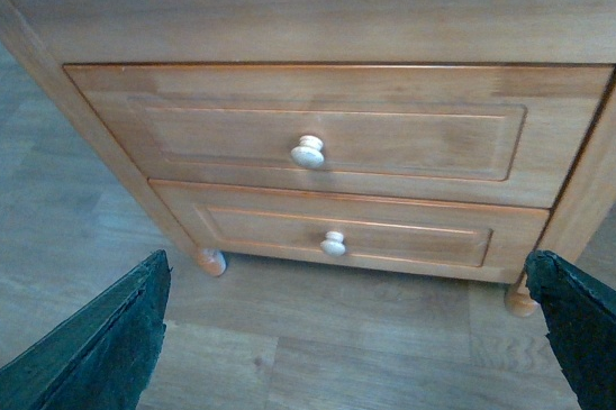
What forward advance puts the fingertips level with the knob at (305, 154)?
21.2 centimetres
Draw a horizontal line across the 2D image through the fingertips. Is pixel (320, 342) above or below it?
below
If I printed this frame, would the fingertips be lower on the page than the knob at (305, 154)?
yes
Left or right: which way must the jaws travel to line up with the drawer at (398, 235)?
right
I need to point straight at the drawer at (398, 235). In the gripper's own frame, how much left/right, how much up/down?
right by 7.9 centimetres and down by 20.8 centimetres
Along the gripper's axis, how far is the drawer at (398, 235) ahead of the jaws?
26.4 centimetres
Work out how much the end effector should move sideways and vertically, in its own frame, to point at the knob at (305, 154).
left by 1.0 centimetres and down by 9.0 centimetres
